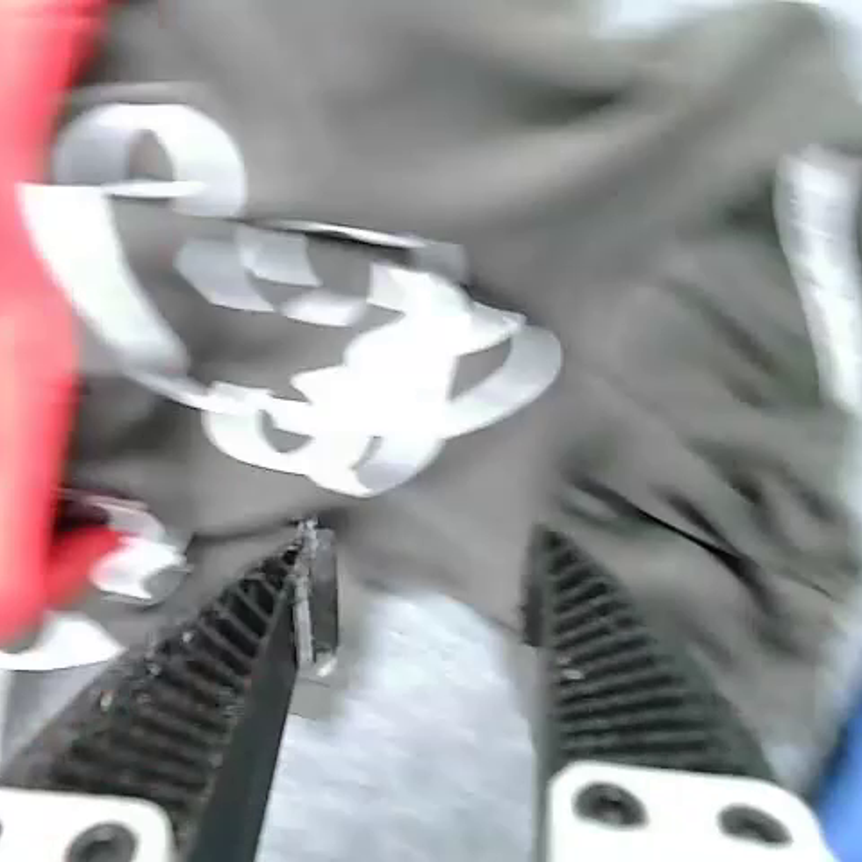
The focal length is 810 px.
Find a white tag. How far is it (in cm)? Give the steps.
Location: (821, 180)
Endpoints: (816, 146), (836, 403)
Size in the image = sqrt((836 - 816)^2 + (403 - 146)^2) = 258 px
Physical size ≈ 7.5 cm
Depth = focal length * physical size / size in the image = 810 * 7.5 / 258 = 23.5 cm
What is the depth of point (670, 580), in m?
0.244
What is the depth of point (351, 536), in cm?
23.8
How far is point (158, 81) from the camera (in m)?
0.204
